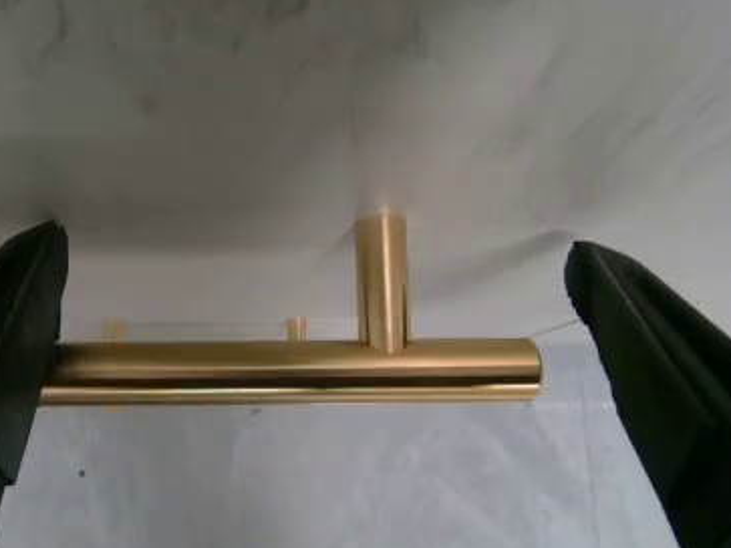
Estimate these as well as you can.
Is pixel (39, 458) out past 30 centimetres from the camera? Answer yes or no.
yes
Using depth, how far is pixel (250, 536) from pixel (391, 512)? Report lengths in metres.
0.108 metres
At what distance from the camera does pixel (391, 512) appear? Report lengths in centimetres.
50.6 centimetres
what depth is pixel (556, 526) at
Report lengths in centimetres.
52.2 centimetres
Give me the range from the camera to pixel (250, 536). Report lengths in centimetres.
48.9 centimetres
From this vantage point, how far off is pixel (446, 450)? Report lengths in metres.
0.521 metres
